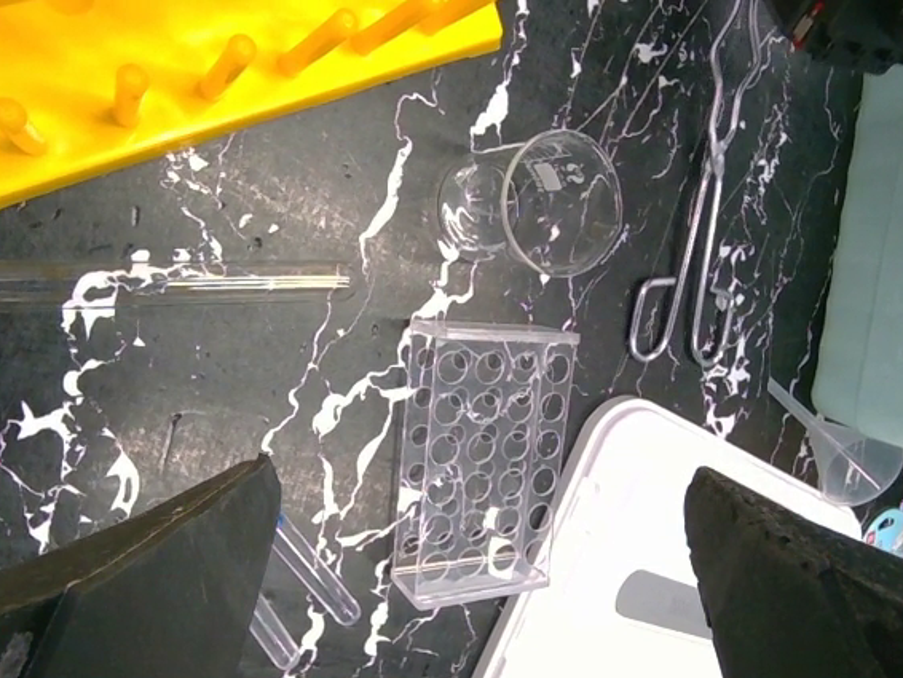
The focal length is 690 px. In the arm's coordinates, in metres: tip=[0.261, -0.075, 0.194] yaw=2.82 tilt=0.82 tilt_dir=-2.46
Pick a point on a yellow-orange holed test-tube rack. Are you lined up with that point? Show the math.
Yellow-orange holed test-tube rack: at (59, 120)
Where the gripper would land if lowered straight down: (276, 356)
Error right in the image ≈ -0.072 m
Error up in the image ≈ 0.090 m
Image right, in the arm's axes = (cos(yaw), sin(yaw)) = (cos(2.82), sin(2.82)) = (-0.949, 0.316)
Image up, in the arm's axes = (-sin(yaw), cos(yaw)) = (-0.316, -0.949)
Move = error right × image right + error up × image up = -0.072 × (-0.949, 0.316) + 0.090 × (-0.316, -0.949) = (0.040, -0.108) m
Target = tip + move = (0.261, -0.075) + (0.040, -0.108) = (0.301, -0.183) m
Distance to move = √(0.040² + (-0.108)²) = 0.115 m
Lined up (within 0.02 m)? 0.115 ≥ 0.02, so no
